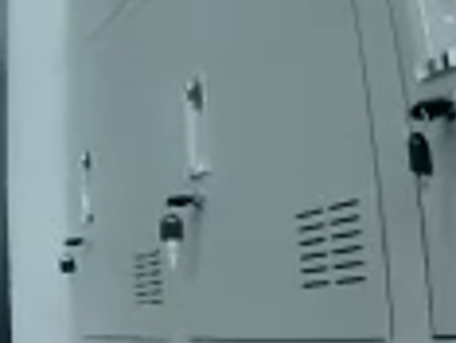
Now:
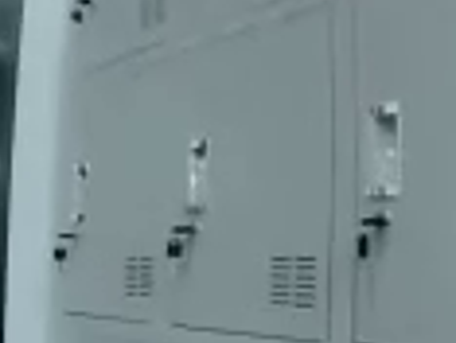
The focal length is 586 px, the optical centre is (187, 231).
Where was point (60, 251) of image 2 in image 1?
[69, 263]
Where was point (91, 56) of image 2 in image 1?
[85, 25]
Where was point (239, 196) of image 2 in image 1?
[247, 140]
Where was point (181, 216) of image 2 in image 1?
[182, 186]
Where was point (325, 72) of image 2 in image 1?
out of view
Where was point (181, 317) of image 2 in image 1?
[200, 327]
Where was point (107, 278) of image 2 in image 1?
[116, 287]
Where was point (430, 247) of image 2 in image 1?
out of view
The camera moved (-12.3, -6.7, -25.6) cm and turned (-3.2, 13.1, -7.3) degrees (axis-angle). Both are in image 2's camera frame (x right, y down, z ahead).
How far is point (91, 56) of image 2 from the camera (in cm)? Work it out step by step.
Match in image 1: (85, 25)
Lens distortion: too large to triangulate
Depth ≈ 105.5 cm
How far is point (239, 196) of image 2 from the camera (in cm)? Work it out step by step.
Match in image 1: (247, 140)
Lens distortion: small
With the camera's turn undone = (247, 140) rotated by (3.2, -13.1, 7.3) degrees = (126, 106)
Disparity in x = 126 - 239 = -113 px
Pixels from centre = 126 - 187 = -61 px
Depth = (focal length * move right - pixels from centre * move ahead) / disparity = (586 * (-12.3) - (-61) * (-25.6)) / (-113) = (-7207.8 - 1561.6) / (-113) = -8769.4 / (-113) = 77.6 cm
